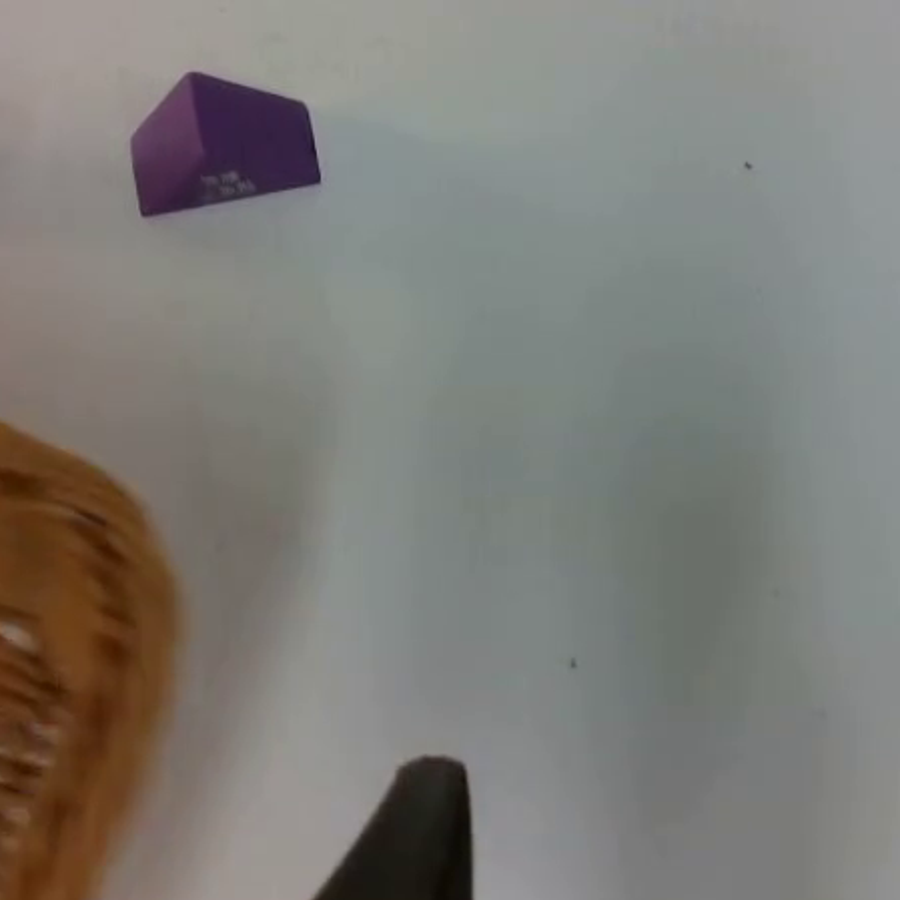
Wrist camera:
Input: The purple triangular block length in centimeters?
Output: about 5.9 cm
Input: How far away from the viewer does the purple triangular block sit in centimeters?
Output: about 37.0 cm
